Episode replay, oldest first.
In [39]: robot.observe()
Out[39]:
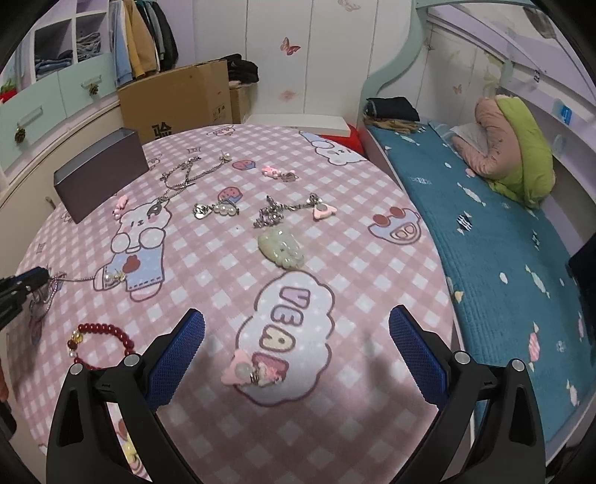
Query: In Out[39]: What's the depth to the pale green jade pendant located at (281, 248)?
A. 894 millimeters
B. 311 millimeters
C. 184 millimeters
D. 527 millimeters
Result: C.
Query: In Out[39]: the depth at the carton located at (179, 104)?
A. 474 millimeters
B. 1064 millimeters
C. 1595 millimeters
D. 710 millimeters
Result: D.
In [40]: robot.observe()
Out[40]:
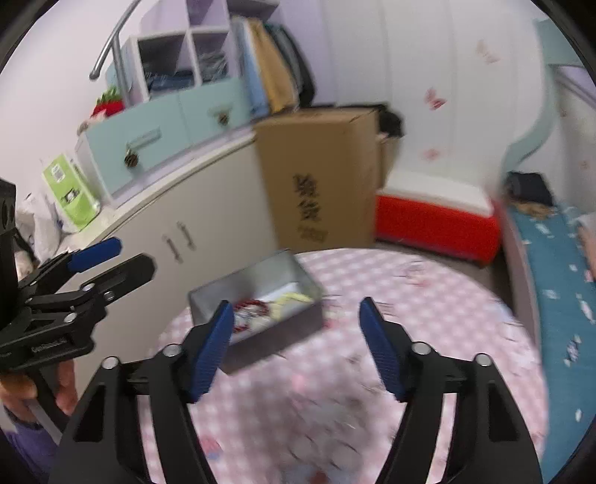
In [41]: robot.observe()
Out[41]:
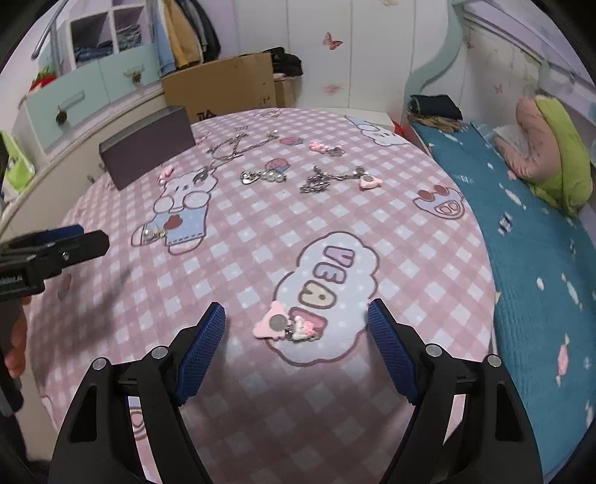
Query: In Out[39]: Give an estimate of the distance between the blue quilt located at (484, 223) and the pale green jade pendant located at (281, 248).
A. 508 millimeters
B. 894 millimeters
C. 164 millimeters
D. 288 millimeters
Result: B.
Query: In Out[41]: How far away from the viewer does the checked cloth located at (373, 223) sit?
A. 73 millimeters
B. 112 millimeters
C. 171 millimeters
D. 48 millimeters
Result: C.
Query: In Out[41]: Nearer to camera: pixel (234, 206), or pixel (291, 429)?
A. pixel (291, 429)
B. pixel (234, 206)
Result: A.
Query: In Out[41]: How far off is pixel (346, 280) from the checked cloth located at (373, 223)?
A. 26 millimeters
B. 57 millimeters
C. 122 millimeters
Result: B.
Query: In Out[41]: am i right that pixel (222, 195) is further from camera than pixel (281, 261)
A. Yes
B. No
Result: A.
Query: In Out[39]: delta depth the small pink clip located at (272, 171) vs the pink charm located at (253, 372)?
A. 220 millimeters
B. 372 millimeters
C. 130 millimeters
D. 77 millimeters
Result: C.
